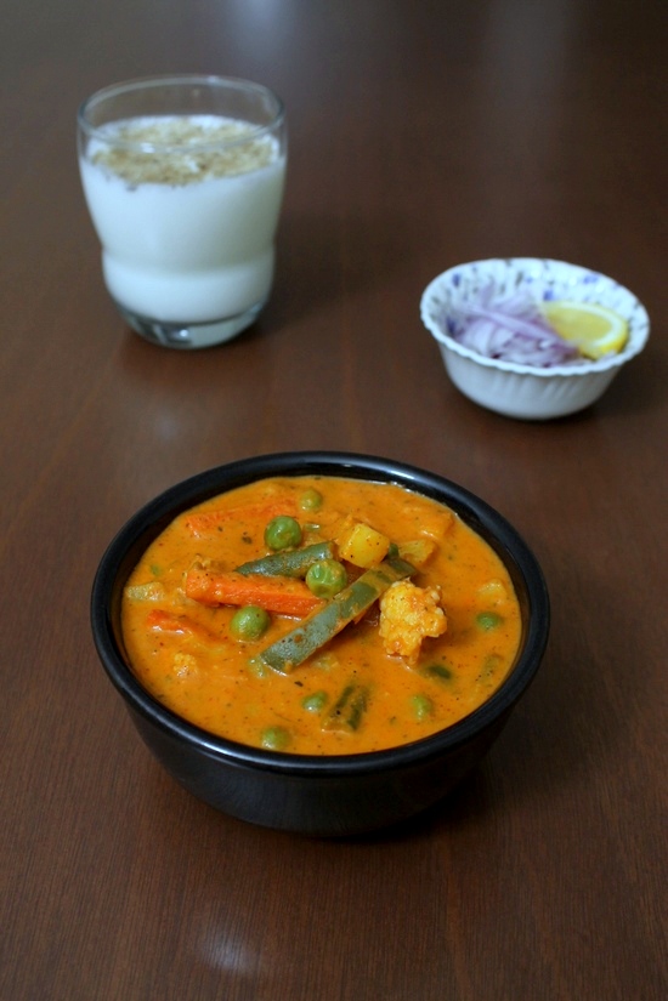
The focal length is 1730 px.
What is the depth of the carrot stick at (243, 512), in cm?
52.6
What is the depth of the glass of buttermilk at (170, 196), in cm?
66.5
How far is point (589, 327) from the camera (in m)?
0.66
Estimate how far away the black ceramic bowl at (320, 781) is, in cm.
45.8
